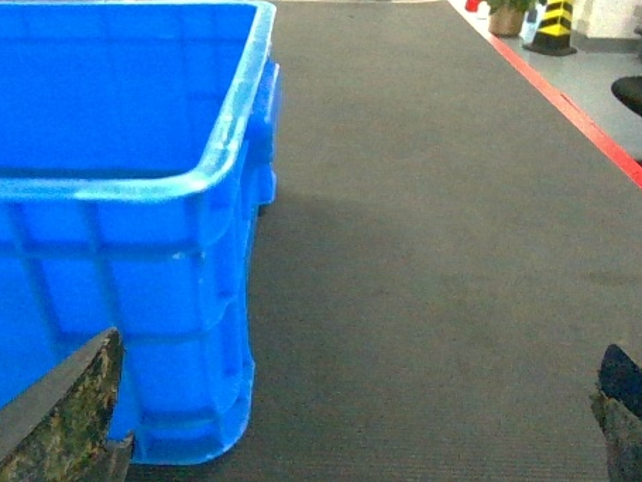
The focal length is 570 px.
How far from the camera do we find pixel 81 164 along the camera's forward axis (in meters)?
0.536

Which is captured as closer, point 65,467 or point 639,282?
point 65,467

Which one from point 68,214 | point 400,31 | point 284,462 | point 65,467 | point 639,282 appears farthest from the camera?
point 400,31

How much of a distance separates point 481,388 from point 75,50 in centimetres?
42.2

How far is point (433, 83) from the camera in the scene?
2.854 feet

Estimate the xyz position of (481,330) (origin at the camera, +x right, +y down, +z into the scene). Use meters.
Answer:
(0.110, 0.062, 0.395)

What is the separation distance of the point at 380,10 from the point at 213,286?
122.4cm

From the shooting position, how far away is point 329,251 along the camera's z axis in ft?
1.530

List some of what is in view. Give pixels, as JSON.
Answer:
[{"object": "striped cone", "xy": [558, 3]}]

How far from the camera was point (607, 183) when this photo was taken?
0.597 meters

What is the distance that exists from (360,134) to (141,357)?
49.2 cm

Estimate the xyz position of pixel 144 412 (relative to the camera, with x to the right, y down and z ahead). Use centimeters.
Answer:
(-8.6, 8.4, 27.4)

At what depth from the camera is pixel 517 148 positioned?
67.4 cm

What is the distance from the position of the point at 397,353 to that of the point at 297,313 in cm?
7.5

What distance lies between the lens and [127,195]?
197 millimetres

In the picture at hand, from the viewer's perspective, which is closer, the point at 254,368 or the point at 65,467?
the point at 65,467

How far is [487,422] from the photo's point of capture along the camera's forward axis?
0.331 meters

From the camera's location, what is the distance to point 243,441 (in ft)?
1.026
